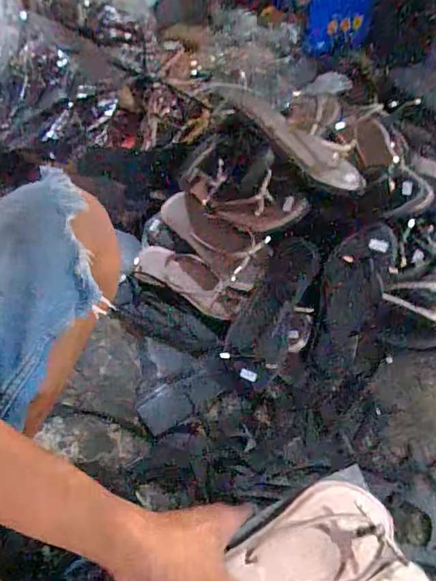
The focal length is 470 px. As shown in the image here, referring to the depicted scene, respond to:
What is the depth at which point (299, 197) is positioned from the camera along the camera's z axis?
75.9 centimetres

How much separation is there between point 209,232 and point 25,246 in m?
0.432

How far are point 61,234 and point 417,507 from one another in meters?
0.577

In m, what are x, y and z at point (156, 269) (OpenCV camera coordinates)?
(-0.107, -0.032, 0.822)

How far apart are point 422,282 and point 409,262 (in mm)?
37

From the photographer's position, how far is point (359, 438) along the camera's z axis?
0.685 metres

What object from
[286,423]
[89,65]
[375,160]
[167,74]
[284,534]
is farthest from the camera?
[167,74]

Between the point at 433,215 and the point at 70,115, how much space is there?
77.2 centimetres

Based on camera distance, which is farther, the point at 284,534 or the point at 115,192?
the point at 115,192

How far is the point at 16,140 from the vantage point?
114.0 cm

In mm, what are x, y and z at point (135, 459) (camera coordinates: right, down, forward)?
(-123, 252, 673)

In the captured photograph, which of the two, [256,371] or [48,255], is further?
[256,371]

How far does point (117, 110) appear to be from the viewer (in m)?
1.090

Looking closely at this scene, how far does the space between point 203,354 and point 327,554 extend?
1.267 feet

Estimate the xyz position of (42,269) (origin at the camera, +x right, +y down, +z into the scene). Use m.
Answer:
(-0.148, -0.016, 0.399)

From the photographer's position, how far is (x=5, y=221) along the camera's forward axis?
1.347ft

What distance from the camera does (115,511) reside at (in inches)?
12.69

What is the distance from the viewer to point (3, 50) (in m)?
1.137

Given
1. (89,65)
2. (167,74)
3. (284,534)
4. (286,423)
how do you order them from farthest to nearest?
(167,74) → (89,65) → (286,423) → (284,534)

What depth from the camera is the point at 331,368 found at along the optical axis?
0.735 meters

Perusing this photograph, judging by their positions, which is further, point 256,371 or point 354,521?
point 256,371

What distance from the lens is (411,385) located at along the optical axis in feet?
2.362

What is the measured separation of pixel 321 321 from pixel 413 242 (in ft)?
0.592
